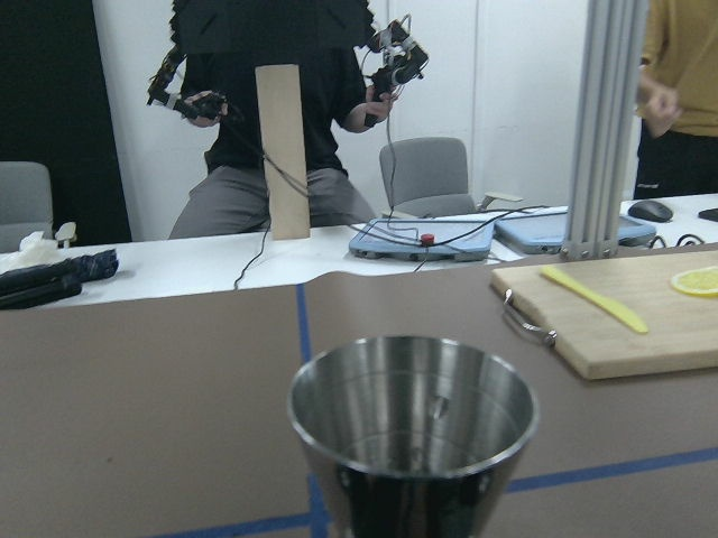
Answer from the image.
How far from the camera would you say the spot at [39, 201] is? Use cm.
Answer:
212.6cm
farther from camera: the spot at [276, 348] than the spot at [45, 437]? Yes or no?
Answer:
yes
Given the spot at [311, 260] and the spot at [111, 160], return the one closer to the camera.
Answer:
the spot at [311, 260]
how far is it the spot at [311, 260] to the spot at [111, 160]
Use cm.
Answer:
153.7cm
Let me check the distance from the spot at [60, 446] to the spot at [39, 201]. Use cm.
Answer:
209.1cm
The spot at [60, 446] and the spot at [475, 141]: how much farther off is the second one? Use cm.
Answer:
221.4cm
